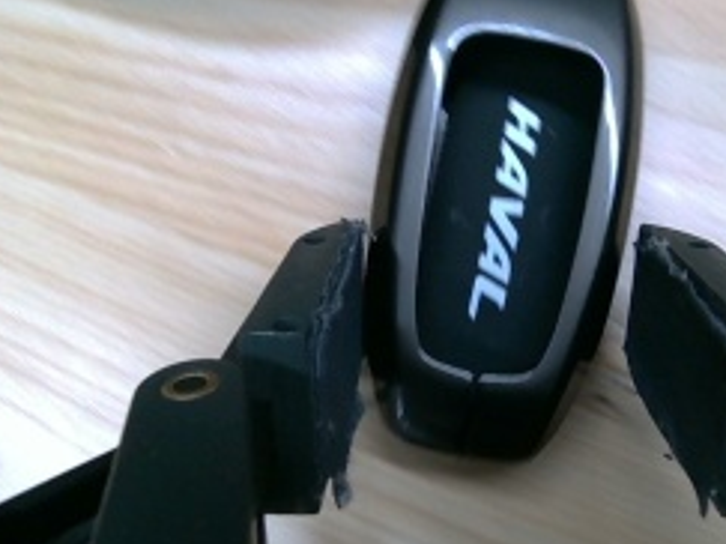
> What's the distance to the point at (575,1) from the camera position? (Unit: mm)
88
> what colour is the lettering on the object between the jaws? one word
White
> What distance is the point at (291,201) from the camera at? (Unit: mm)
120
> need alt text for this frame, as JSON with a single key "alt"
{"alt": "HAVAL key fob on a wood-grain surface between two black gripper fingers"}
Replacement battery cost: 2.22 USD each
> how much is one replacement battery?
One replacement battery costs 2.22 USD.
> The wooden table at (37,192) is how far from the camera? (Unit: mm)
125
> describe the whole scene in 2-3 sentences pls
A dark, glossy key fob marked HAVAL lies on a light wood-grain surface. Two black gripper fingers with ragged inner pads sit on either side of it.
